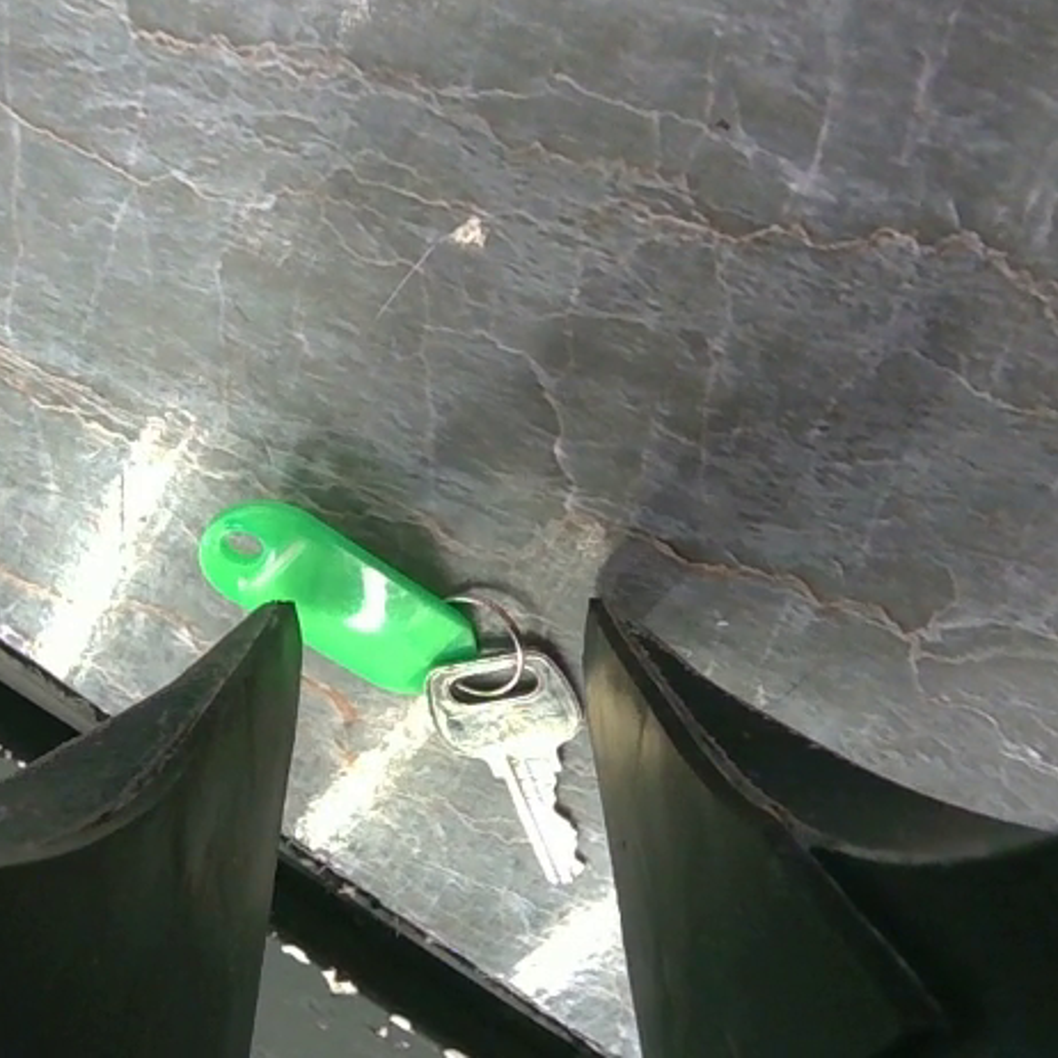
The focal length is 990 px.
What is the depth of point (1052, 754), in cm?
14.1
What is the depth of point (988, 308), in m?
0.12
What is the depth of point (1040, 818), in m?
0.15
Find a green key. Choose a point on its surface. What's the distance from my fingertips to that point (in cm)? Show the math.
Where the fingertips would meet: at (440, 627), depth ≈ 14.9 cm
Green key: at (278, 555), depth ≈ 15.3 cm
Ahead = object depth − fingertip depth = 15.3 − 14.9 = 0.4 cm
Right of the fingertips ≈ -2.5 cm
Down from the fingertips ≈ -1.1 cm
Distance = √(ahead² + right² + down²) = √(0.4² + (-2.5)² + (-1.1)²) = 2.8 cm
